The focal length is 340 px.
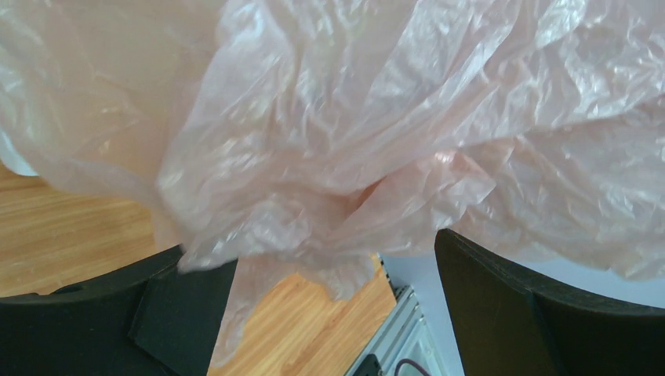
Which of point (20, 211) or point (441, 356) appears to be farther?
point (441, 356)

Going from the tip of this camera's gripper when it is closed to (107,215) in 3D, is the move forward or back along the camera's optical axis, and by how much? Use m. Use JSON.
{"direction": "forward", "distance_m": 0.162}

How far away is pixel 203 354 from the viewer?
113 mm

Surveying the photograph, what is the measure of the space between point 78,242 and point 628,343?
1.172 ft

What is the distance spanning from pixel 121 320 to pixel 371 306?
1.847 ft

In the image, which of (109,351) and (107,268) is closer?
(109,351)

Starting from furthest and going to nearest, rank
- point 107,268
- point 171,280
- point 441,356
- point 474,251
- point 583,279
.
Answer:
point 441,356, point 583,279, point 107,268, point 474,251, point 171,280

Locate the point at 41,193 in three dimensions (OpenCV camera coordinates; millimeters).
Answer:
(-246, 2, 277)

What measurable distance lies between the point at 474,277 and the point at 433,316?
691 millimetres

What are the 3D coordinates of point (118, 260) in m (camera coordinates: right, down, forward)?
(-0.201, 0.063, 0.307)

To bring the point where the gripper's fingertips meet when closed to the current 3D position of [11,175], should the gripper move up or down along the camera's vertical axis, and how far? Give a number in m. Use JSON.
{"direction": "up", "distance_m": 0.032}

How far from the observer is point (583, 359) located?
6.0cm

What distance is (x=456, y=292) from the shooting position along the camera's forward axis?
0.123 meters

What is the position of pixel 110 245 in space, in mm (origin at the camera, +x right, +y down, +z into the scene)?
(-208, 49, 305)

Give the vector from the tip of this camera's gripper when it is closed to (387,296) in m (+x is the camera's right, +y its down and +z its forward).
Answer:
(0.093, 0.182, 0.496)

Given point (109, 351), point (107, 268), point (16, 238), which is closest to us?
point (109, 351)

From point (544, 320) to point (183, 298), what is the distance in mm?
93

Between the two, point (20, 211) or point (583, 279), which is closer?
point (20, 211)

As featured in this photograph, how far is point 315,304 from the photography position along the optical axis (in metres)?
0.491

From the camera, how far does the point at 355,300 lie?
56.3cm

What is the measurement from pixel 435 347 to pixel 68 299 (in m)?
0.796

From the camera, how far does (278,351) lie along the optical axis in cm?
41.5

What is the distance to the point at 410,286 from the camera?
28.98 inches

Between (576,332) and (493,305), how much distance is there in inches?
1.32

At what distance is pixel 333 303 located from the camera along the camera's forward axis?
52.0 cm

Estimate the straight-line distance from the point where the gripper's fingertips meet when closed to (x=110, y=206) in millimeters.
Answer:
272

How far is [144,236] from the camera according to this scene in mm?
331
